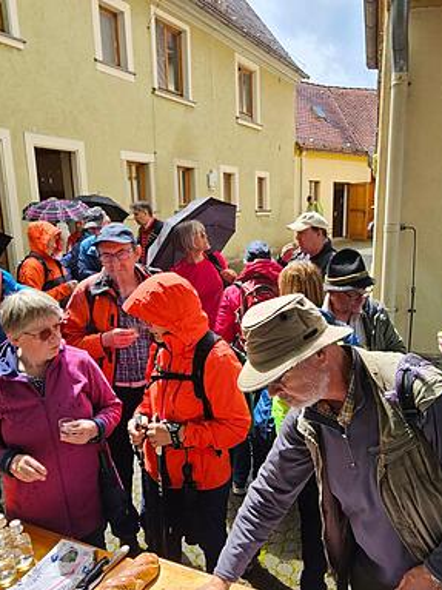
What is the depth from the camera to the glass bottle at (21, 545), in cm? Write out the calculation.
Opposite edges: (15, 519), (25, 572)
Real size parallel to the image plane: about 20.0 cm
Size in the image = sqrt((25 - 15)^2 + (572 - 519)^2) = 54 px
Focal length: about 520 px
Distance from the camera = focal length * real size / size in the image = 520 * 20.0 / 54 = 192.6 cm
